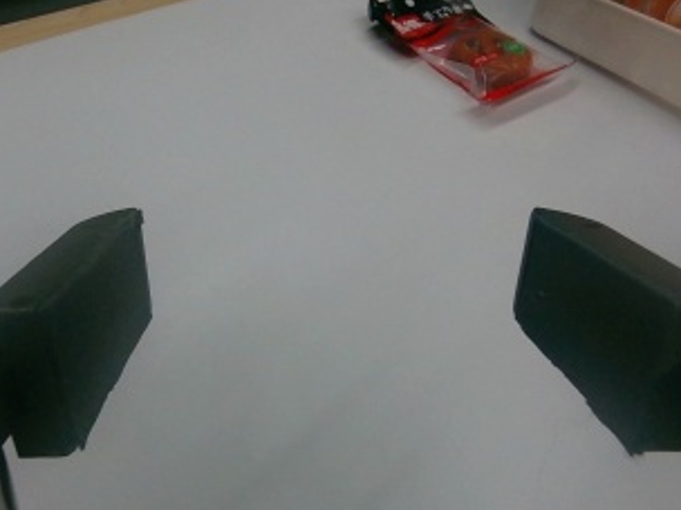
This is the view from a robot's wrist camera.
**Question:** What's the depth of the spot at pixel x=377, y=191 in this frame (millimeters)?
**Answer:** I'd say 291mm.

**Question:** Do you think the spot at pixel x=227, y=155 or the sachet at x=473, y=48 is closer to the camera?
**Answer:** I'd say the spot at pixel x=227, y=155.

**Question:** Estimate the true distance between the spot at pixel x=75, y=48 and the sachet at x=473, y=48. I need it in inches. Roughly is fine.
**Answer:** About 12in apart.

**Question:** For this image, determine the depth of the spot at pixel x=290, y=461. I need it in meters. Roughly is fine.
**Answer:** Around 0.19m.

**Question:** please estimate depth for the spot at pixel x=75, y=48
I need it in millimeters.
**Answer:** That's 344mm.

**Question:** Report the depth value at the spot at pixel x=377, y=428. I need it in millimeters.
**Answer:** 202mm, roughly.

